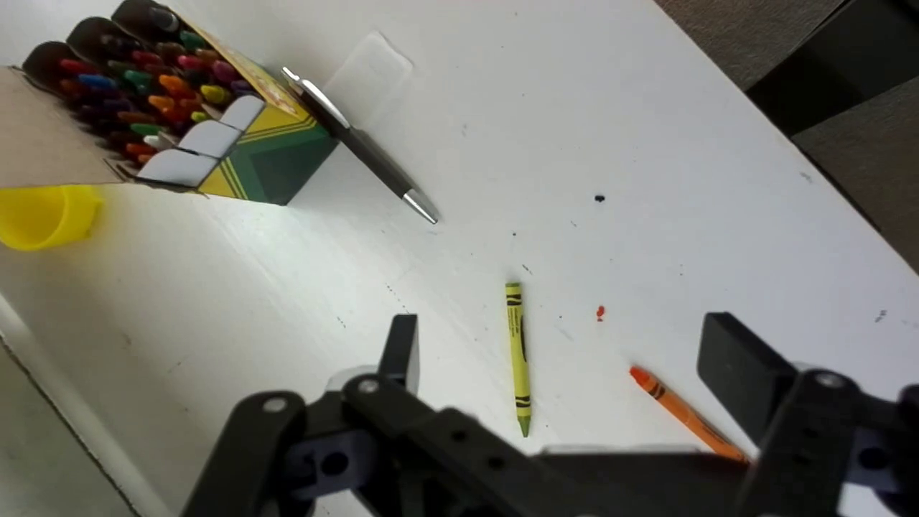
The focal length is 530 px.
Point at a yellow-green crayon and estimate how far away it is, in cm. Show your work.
Location: (518, 355)
Edge pixels: (513, 281), (525, 437)
Size in pixels = sqrt((525 - 513)^2 + (437 - 281)^2) = 156 px
True size ≈ 9.2 cm
Distance from the camera = focal length * true size / size in pixels = 530 * 9.2 / 156 = 31.3 cm
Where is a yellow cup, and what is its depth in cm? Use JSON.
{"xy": [51, 215], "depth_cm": 34.8}
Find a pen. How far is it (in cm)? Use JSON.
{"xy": [362, 155], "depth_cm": 31.6}
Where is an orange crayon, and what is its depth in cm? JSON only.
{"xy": [686, 413], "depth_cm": 29.4}
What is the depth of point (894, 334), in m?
0.279
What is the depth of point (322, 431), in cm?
10.9
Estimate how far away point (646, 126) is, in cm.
29.7
